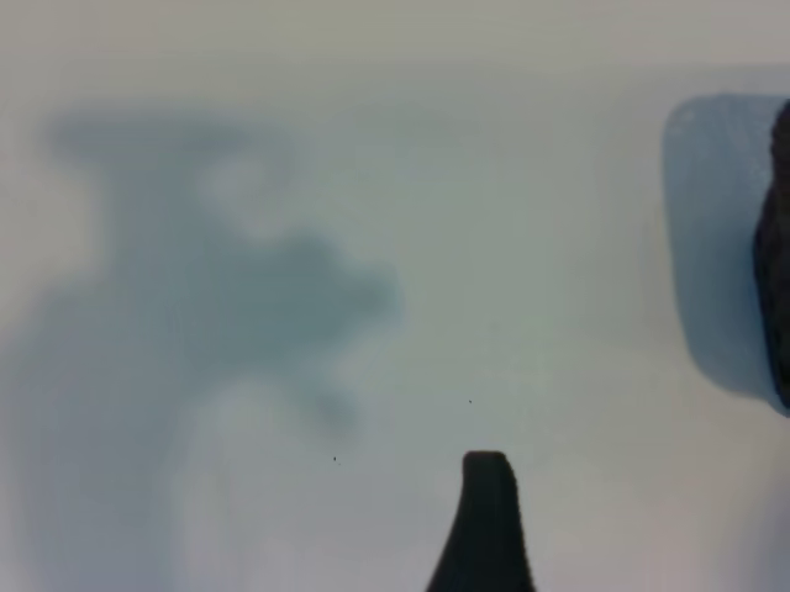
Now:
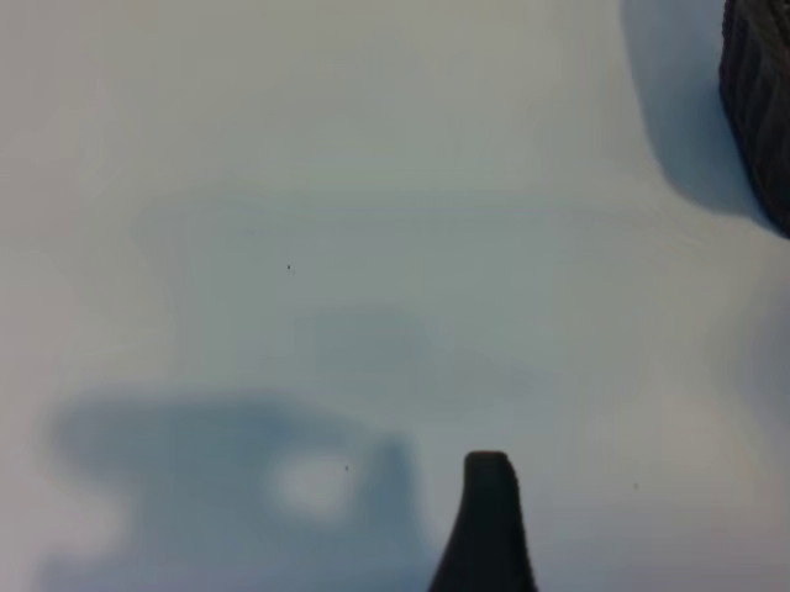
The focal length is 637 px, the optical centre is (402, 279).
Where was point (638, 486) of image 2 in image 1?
out of view
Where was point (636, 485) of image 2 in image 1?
out of view
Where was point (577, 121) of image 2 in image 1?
[607, 281]
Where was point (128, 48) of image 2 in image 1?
[160, 192]
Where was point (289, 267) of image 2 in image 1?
[330, 453]
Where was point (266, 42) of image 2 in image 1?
[298, 182]
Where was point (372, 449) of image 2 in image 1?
out of view
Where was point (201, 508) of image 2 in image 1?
out of view
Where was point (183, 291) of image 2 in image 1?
[235, 481]
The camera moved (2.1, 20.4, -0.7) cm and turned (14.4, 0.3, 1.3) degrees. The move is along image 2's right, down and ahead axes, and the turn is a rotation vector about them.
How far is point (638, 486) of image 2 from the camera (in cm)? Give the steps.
In image 1: out of view, so can't triangulate
Depth ≈ 30.5 cm
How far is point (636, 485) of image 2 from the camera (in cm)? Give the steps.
In image 1: out of view, so can't triangulate
Depth ≈ 30.5 cm
